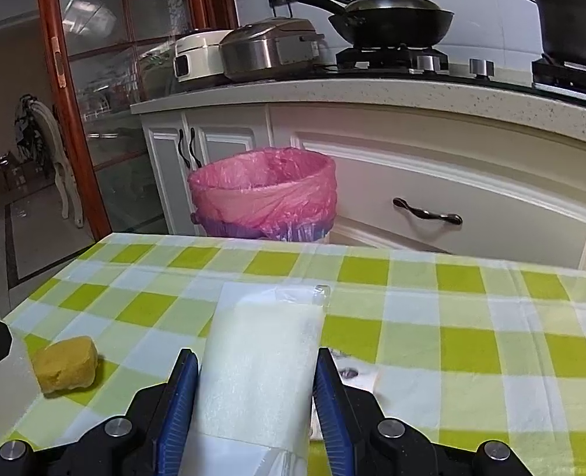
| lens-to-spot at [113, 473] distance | 5 centimetres |
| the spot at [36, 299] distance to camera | 42 centimetres |
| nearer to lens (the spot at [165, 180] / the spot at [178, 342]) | The spot at [178, 342] |
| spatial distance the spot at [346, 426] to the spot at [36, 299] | 51 centimetres |
